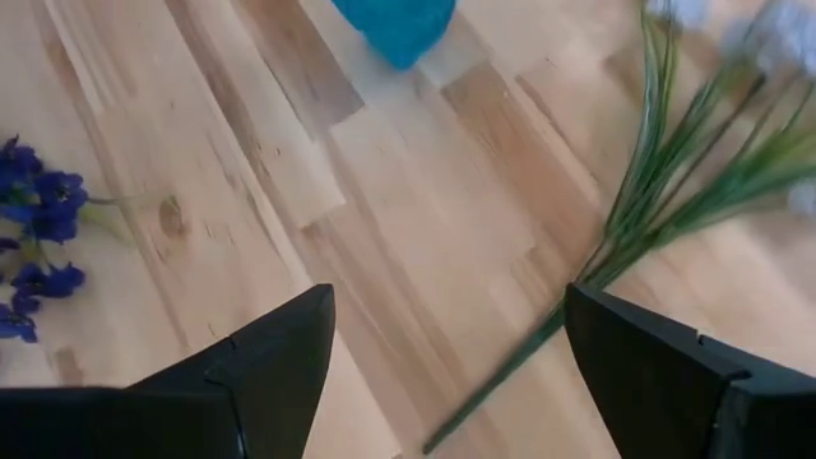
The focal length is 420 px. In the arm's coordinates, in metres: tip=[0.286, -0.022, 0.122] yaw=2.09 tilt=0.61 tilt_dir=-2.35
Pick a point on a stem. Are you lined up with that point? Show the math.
Stem: at (639, 218)
Going straight down, the gripper lands at: (479, 316)
Offset right in the image ≈ 0.092 m
Offset up in the image ≈ 0.054 m
Image right, in the arm's axes = (cos(yaw), sin(yaw)) = (cos(2.09), sin(2.09)) = (-0.496, 0.868)
Image up, in the arm's axes = (-sin(yaw), cos(yaw)) = (-0.868, -0.496)
Move = offset right × image right + offset up × image up = 0.092 × (-0.496, 0.868) + 0.054 × (-0.868, -0.496) = (-0.093, 0.053) m
Target = tip + move = (0.286, -0.022) + (-0.093, 0.053) = (0.193, 0.031) m
Length of the move = √((-0.093)² + 0.053²) = 0.107 m
Lined up (within 0.02 m)? 0.107 ≥ 0.02, so no
